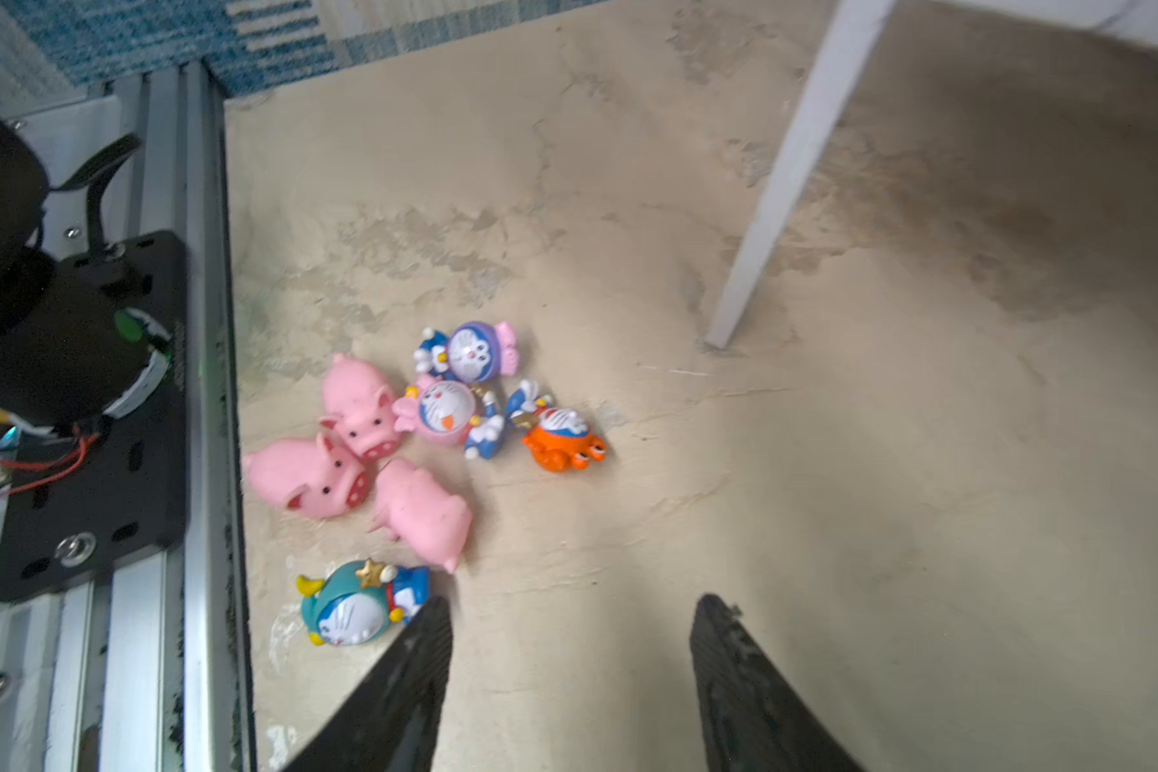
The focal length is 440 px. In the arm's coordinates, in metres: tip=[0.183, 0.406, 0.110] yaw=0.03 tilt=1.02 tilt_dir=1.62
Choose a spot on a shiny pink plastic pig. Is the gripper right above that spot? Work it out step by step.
Shiny pink plastic pig: pixel (304, 475)
Where the gripper would land: (574, 644)
Offset right in the image ≈ -0.115 m
Offset up in the image ≈ 0.058 m
Image right, in the arm's axes = (cos(yaw), sin(yaw)) = (cos(0.03), sin(0.03)) = (1.000, 0.030)
Image up, in the arm's axes = (-sin(yaw), cos(yaw)) = (-0.030, 1.000)
Move = offset right × image right + offset up × image up = -0.115 × (1.000, 0.030) + 0.058 × (-0.030, 1.000) = (-0.117, 0.055) m
Goal = tip + move = (0.183, 0.406) + (-0.117, 0.055) = (0.066, 0.461) m
Distance to move = √((-0.117)² + 0.055²) = 0.129 m
Lined up (within 0.02 m)? 0.129 ≥ 0.02, so no
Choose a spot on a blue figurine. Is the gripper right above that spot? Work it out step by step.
Blue figurine: pixel (369, 594)
Where the gripper would land: (574, 644)
Offset right in the image ≈ -0.078 m
Offset up in the image ≈ 0.015 m
Image right, in the arm's axes = (cos(yaw), sin(yaw)) = (cos(0.03), sin(0.03)) = (1.000, 0.030)
Image up, in the arm's axes = (-sin(yaw), cos(yaw)) = (-0.030, 1.000)
Move = offset right × image right + offset up × image up = -0.078 × (1.000, 0.030) + 0.015 × (-0.030, 1.000) = (-0.078, 0.013) m
Goal = tip + move = (0.183, 0.406) + (-0.078, 0.013) = (0.105, 0.419) m
Distance to move = √((-0.078)² + 0.013²) = 0.079 m
Lined up (within 0.02 m)? 0.079 ≥ 0.02, so no
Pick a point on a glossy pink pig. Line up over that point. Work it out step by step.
Glossy pink pig: pixel (356, 391)
Where the gripper would land: (574, 644)
Offset right in the image ≈ -0.102 m
Offset up in the image ≈ 0.096 m
Image right, in the arm's axes = (cos(yaw), sin(yaw)) = (cos(0.03), sin(0.03)) = (1.000, 0.030)
Image up, in the arm's axes = (-sin(yaw), cos(yaw)) = (-0.030, 1.000)
Move = offset right × image right + offset up × image up = -0.102 × (1.000, 0.030) + 0.096 × (-0.030, 1.000) = (-0.105, 0.093) m
Goal = tip + move = (0.183, 0.406) + (-0.105, 0.093) = (0.078, 0.499) m
Distance to move = √((-0.105)² + 0.093²) = 0.140 m
Lined up before the move (within 0.02 m)? 0.140 ≥ 0.02, so no
